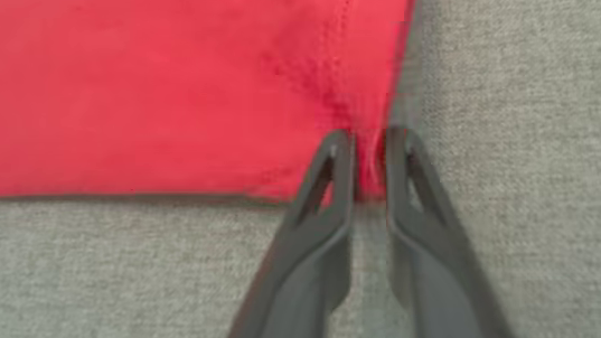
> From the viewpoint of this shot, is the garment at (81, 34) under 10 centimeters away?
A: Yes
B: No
B
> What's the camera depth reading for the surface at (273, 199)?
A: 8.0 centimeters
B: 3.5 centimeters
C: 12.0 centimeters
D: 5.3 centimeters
C
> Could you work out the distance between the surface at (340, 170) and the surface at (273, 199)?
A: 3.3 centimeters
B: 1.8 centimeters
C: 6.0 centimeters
A
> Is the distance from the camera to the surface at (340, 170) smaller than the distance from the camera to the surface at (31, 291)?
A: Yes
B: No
A
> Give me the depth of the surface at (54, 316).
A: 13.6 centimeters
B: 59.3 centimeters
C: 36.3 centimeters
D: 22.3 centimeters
A
